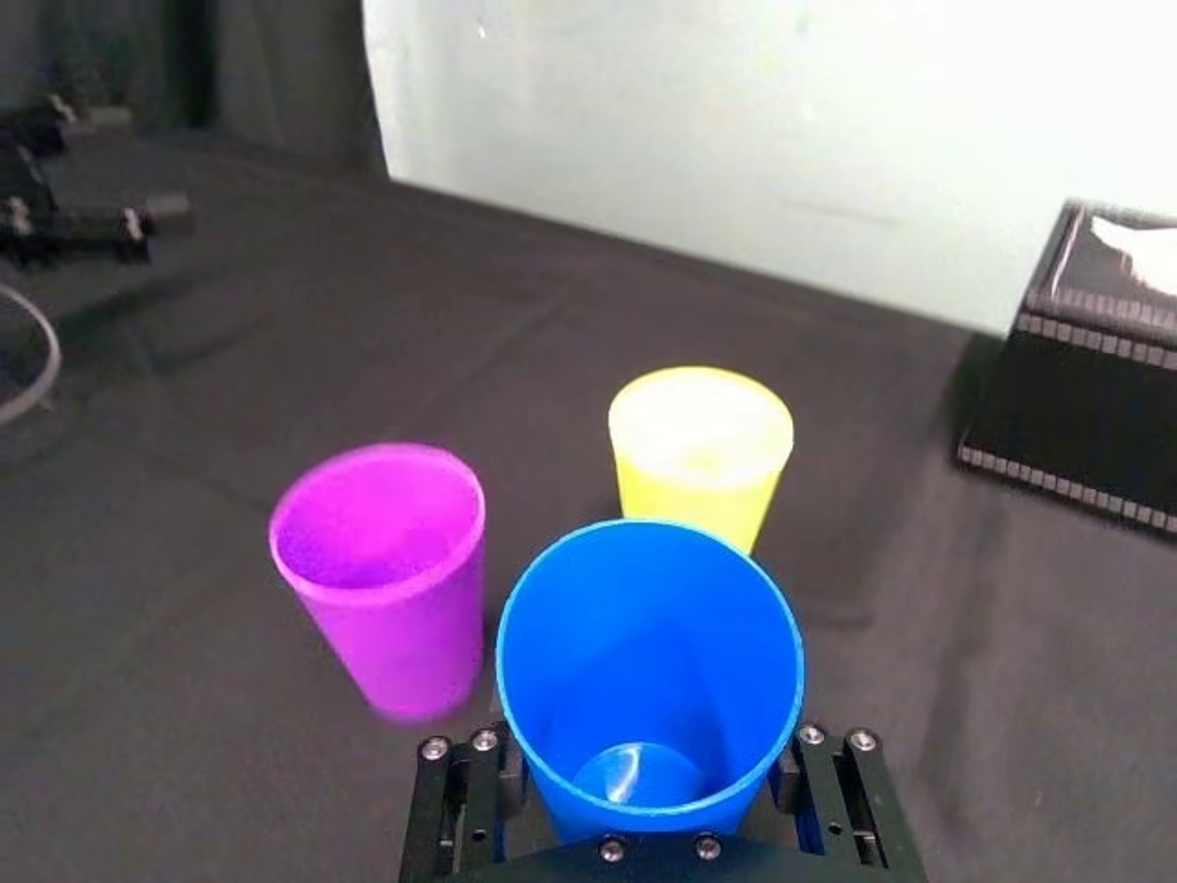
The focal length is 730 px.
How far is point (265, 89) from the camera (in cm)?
85.6
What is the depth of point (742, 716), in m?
0.172
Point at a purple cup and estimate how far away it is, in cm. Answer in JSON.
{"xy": [381, 554], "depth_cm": 26.2}
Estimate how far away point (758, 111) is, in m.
0.716
